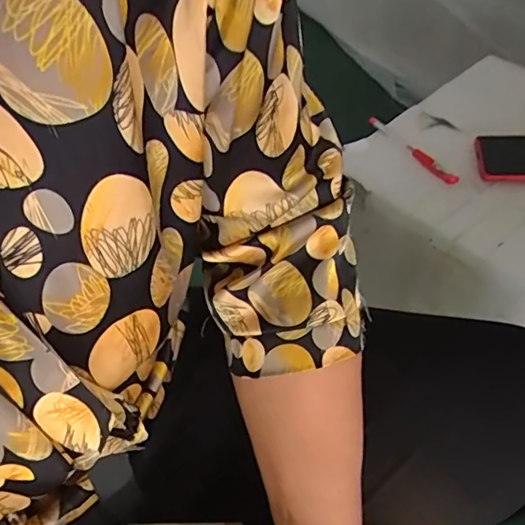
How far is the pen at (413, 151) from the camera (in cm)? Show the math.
Opposite edges: (368, 119), (456, 184)
True size parallel to the image plane: about 13.4 cm
Apparent size = sqrt((456 - 368)^2 + (184 - 119)^2) = 109 px
Focal length: about 510 px
Depth = focal length * true size / apparent size = 510 * 13.4 / 109 = 62.7 cm
